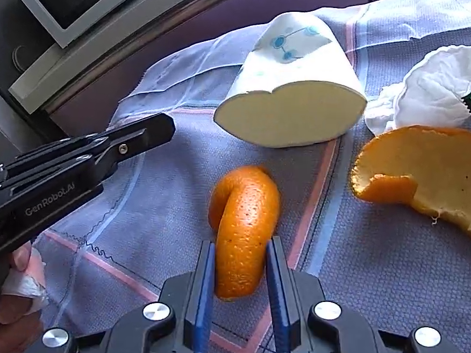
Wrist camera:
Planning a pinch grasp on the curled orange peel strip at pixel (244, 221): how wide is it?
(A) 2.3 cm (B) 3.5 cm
A
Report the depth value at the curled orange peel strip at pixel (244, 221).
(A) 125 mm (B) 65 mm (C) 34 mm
A
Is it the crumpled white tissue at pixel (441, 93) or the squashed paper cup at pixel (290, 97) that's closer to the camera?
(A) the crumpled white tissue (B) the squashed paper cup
A
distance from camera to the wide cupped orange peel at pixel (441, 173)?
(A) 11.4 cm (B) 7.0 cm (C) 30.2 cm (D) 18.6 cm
A
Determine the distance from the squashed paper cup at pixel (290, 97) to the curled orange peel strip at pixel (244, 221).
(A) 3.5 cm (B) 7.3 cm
B
